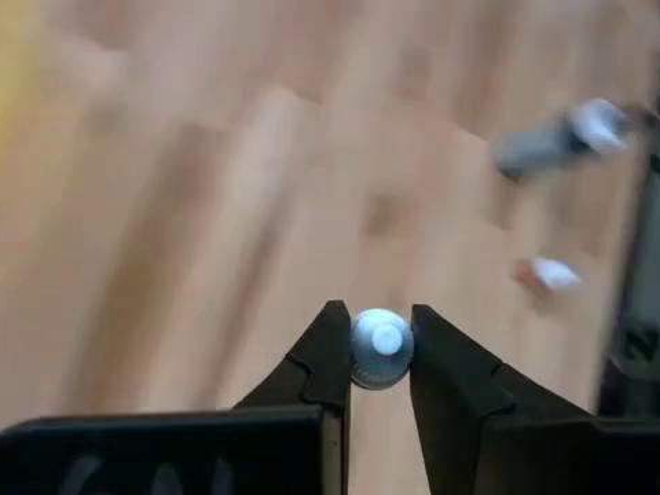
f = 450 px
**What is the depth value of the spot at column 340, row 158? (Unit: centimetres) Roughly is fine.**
32

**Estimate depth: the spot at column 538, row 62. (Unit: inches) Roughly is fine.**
16

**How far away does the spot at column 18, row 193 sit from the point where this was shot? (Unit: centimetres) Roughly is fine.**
25

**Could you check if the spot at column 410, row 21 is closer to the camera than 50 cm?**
yes

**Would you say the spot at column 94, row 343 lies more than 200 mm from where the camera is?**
yes

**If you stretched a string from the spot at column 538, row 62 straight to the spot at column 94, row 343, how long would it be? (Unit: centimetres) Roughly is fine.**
42

